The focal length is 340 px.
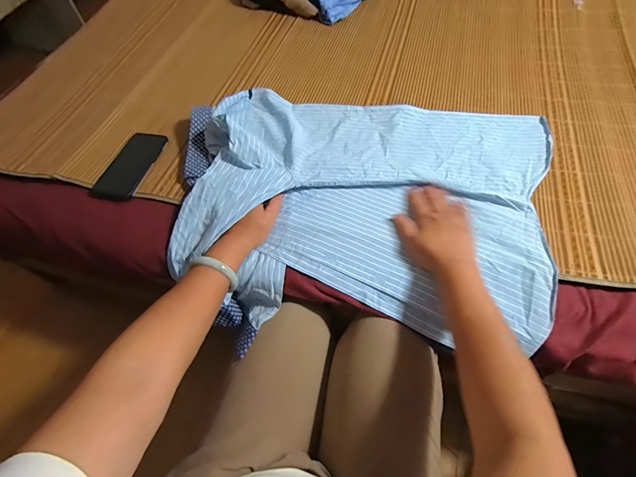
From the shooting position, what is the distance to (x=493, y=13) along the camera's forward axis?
858mm

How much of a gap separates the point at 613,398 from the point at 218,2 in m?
1.216

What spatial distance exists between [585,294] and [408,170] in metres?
0.314

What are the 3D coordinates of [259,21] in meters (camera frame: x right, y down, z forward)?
(-0.154, -0.577, 0.889)

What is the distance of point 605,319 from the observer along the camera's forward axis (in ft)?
1.448

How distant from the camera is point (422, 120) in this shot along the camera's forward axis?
0.651 metres

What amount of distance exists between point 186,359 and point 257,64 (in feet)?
2.219

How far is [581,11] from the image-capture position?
81.8 cm

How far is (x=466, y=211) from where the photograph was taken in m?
0.543

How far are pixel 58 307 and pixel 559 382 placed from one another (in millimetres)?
1256

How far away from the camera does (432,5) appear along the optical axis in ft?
2.928

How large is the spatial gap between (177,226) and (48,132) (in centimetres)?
43.7

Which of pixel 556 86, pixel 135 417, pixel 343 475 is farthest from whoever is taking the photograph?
pixel 556 86

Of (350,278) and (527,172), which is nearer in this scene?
(350,278)

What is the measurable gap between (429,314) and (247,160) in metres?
0.385

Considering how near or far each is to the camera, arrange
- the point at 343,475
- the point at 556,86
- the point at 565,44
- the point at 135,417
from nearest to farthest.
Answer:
the point at 135,417, the point at 343,475, the point at 556,86, the point at 565,44

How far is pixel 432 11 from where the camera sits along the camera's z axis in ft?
2.906

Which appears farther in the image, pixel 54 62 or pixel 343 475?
pixel 54 62

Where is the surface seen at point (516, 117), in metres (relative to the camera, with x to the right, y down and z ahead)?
(0.390, -0.237, 0.656)

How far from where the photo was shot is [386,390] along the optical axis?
434 millimetres

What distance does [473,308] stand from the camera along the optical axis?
15.55 inches

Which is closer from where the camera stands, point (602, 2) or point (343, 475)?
point (343, 475)

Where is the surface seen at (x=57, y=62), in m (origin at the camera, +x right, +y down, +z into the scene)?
(-0.651, -0.440, 0.837)
